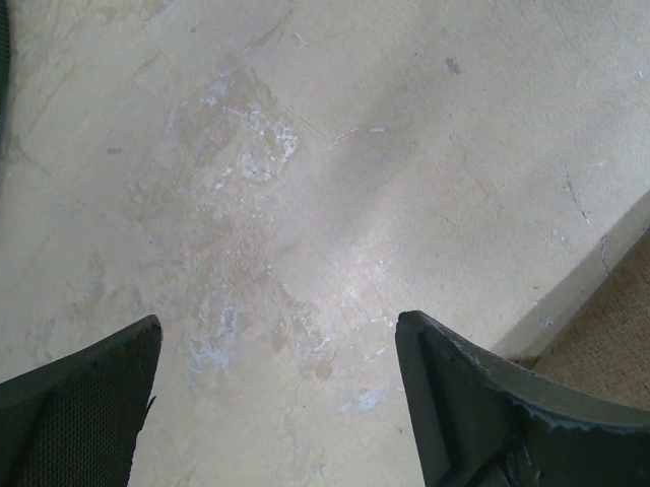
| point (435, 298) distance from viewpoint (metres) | 0.273 |
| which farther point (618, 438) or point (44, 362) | point (44, 362) |
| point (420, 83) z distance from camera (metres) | 0.251 |
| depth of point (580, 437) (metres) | 0.063 |
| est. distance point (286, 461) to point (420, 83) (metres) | 0.279 |
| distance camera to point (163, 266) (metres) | 0.321 |
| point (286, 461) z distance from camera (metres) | 0.326 |
